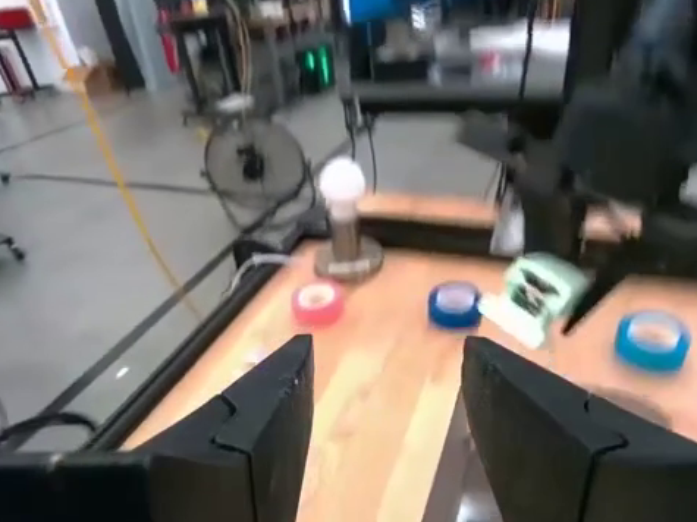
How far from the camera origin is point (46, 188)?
365.6 cm

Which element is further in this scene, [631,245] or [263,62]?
[263,62]

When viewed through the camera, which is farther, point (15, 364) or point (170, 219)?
point (170, 219)

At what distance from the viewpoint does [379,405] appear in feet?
1.497

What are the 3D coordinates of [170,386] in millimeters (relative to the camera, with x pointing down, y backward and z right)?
(134, -501, -190)

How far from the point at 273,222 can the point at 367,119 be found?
1804 millimetres

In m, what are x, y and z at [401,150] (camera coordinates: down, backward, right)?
(-0.768, -3.320, 0.365)

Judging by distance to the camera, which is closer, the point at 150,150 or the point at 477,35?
the point at 477,35

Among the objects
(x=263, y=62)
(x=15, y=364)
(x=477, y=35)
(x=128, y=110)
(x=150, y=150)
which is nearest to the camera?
(x=477, y=35)

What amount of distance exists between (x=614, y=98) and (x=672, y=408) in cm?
34.5

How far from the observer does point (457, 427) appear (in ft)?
1.389

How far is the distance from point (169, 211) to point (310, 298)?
2732 mm

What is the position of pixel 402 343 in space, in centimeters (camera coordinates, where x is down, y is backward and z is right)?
(9.2, -52.6, 6.0)

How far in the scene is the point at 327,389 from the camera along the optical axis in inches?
18.89

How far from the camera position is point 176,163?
3.807m

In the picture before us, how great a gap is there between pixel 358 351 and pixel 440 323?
99 mm

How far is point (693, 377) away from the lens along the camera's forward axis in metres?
0.443

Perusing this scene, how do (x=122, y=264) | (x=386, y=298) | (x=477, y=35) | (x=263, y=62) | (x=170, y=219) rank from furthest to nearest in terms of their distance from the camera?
(x=263, y=62) > (x=170, y=219) > (x=122, y=264) > (x=477, y=35) > (x=386, y=298)

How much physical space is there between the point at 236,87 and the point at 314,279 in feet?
15.491

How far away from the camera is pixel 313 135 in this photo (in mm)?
3990

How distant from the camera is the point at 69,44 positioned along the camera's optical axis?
597.6 centimetres

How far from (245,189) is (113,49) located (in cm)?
447.3

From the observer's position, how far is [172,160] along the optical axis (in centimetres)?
385.6
